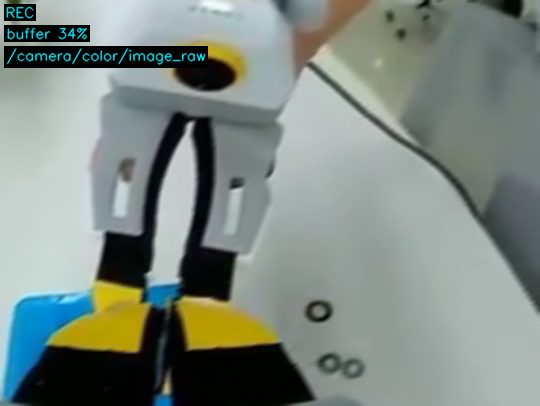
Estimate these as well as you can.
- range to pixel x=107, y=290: 16 centimeters
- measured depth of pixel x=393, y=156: 43 centimeters
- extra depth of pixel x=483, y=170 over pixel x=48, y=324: 16 centimeters
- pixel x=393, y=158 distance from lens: 42 centimeters
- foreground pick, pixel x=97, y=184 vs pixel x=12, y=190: pixel x=97, y=184
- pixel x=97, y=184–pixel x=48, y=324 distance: 13 centimeters
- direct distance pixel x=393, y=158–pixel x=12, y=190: 39 centimeters
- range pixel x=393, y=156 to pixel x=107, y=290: 34 centimeters
